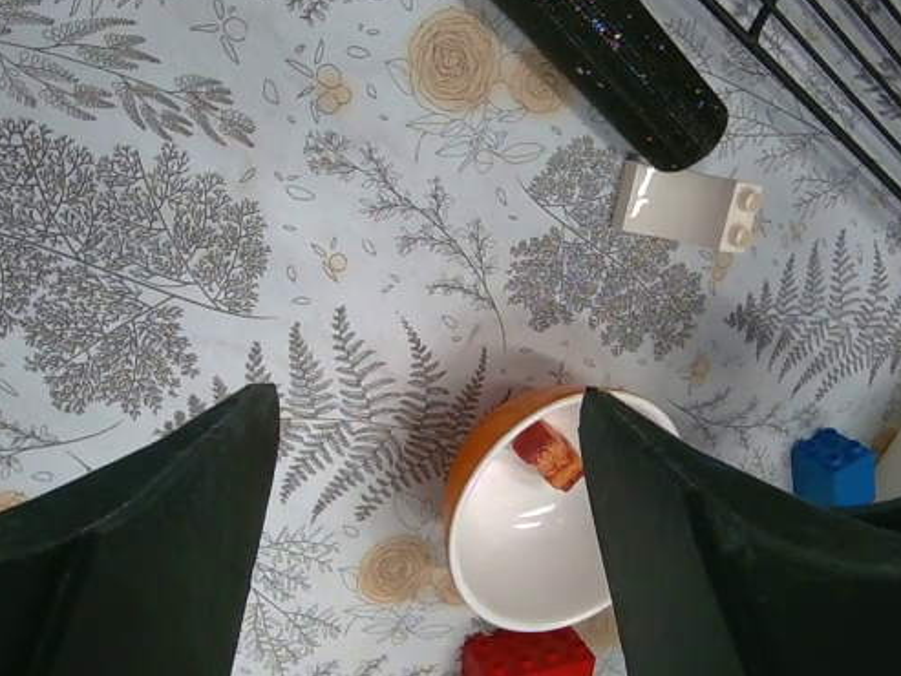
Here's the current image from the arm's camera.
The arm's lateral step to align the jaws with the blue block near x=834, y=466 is 23.2 centimeters to the right.
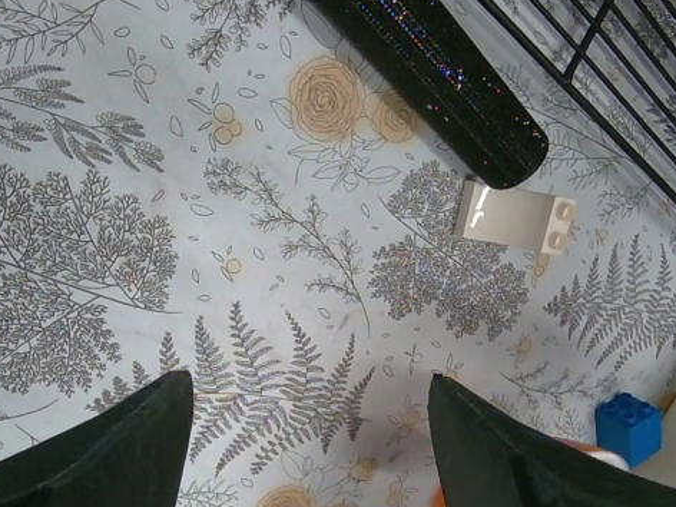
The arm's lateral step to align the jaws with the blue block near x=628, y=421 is 22.9 centimeters to the right.
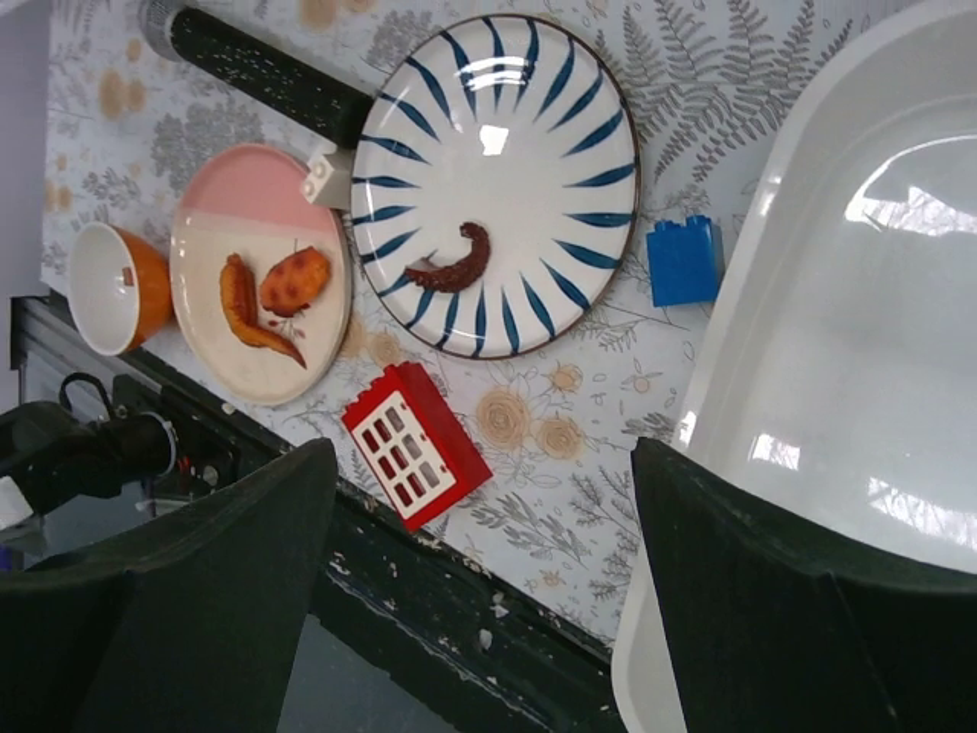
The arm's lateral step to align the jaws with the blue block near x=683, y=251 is 9.6 centimeters to the right.
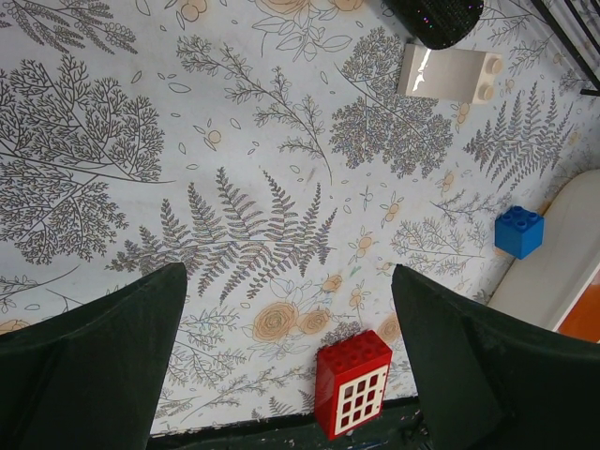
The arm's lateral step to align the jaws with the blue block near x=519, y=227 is 22.5 centimeters to the right.
